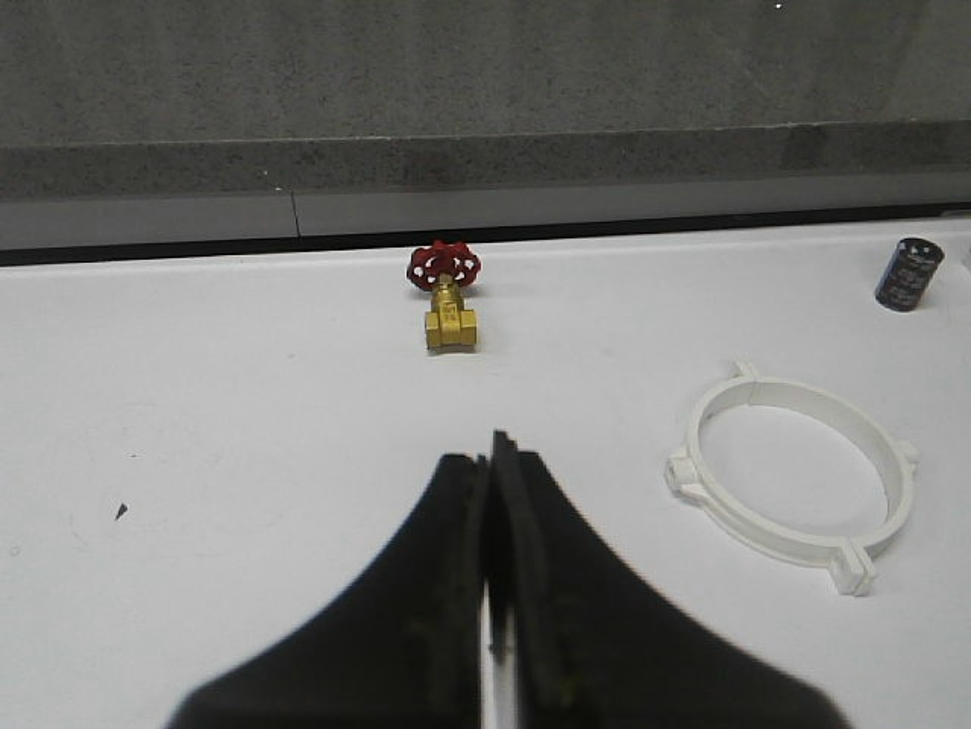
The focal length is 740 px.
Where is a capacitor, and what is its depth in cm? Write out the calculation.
Location: (918, 257)
Endpoints: (889, 307), (926, 240)
Span in pixels = sqrt((926 - 889)**2 + (307 - 240)**2) = 77 px
Real span ~ 5.2 cm
Depth = focal length * real span / span in pixels = 740 * 5.2 / 77 = 50.0 cm
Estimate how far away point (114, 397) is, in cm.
46.1
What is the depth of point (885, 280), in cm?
53.7
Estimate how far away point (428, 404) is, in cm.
46.5
